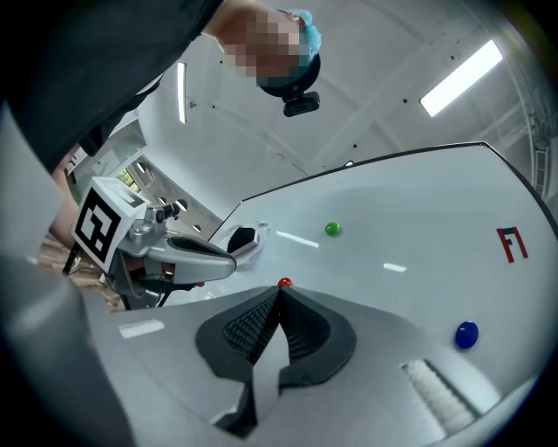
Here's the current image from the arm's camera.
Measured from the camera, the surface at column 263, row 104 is 1.84 metres away.
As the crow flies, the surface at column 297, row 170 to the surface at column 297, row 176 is 0.12 metres.
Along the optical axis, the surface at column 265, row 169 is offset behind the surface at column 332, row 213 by 2.27 metres.
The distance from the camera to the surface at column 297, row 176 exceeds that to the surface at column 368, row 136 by 0.93 metres.
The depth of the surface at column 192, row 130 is 2.40 metres.
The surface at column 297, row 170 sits 2.41 metres from the camera.
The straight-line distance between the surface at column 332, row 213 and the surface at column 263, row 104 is 2.58 metres.
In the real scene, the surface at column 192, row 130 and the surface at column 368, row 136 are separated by 3.61 metres, point to point.
